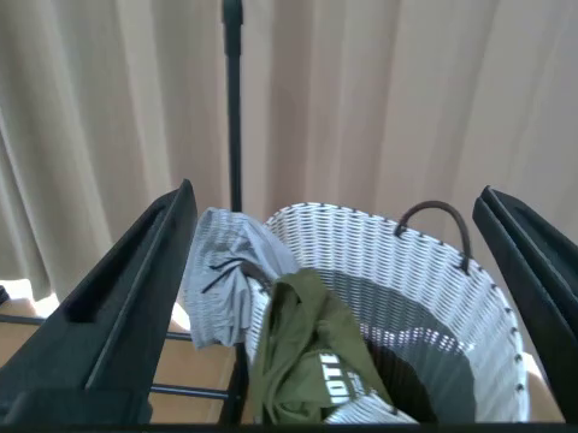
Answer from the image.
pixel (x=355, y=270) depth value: 78 cm
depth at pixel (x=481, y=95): 78 cm
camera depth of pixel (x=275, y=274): 53 cm
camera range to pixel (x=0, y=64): 77 cm
